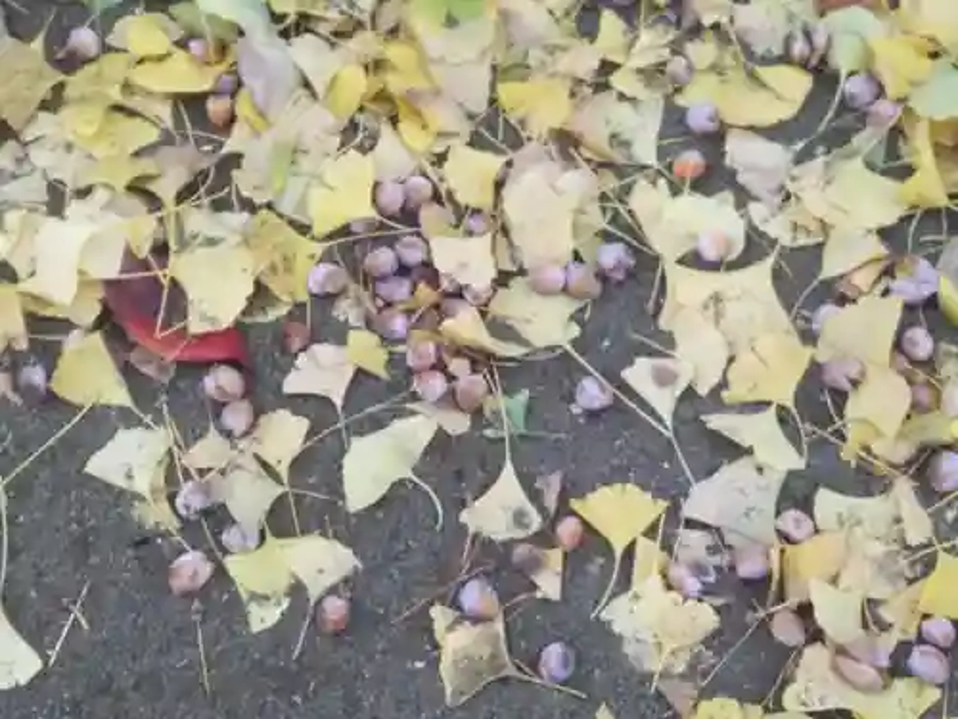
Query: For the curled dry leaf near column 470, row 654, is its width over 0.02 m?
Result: yes
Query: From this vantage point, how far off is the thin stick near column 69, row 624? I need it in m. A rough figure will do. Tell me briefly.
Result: About 1.3 m.
